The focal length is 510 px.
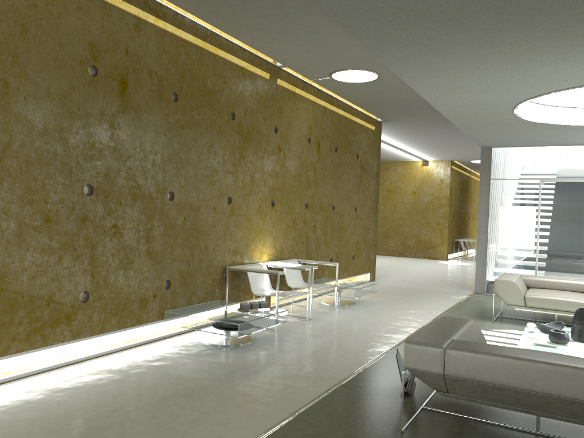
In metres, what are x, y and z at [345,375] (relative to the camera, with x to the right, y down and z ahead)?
(0.45, 1.30, 4.22)

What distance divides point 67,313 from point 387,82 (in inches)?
211

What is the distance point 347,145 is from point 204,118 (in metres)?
4.02

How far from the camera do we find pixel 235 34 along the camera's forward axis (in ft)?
18.6

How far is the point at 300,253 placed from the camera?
301 inches

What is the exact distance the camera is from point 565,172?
345 inches

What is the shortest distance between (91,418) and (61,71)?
8.55 ft

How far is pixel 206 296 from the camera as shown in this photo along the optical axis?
18.7 feet

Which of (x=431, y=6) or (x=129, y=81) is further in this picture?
(x=129, y=81)

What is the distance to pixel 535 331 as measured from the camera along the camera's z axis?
530 cm

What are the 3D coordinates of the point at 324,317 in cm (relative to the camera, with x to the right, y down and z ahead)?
(42, 127, 659)

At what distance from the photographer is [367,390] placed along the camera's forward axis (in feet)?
12.7

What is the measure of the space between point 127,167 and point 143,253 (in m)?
0.83

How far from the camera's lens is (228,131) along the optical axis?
596cm

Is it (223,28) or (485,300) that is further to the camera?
(485,300)

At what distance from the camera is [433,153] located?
15.3 meters

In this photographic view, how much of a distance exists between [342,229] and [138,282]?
4843 mm

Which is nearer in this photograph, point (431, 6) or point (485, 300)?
point (431, 6)

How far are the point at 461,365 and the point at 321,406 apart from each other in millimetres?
1060

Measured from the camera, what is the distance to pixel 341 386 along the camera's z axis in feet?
12.9

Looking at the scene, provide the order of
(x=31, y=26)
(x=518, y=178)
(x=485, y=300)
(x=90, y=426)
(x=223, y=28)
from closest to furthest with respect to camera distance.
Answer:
(x=90, y=426), (x=31, y=26), (x=223, y=28), (x=485, y=300), (x=518, y=178)

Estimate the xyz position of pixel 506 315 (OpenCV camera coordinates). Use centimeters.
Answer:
(307, 138, 725)

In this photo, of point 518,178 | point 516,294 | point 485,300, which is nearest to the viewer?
point 516,294
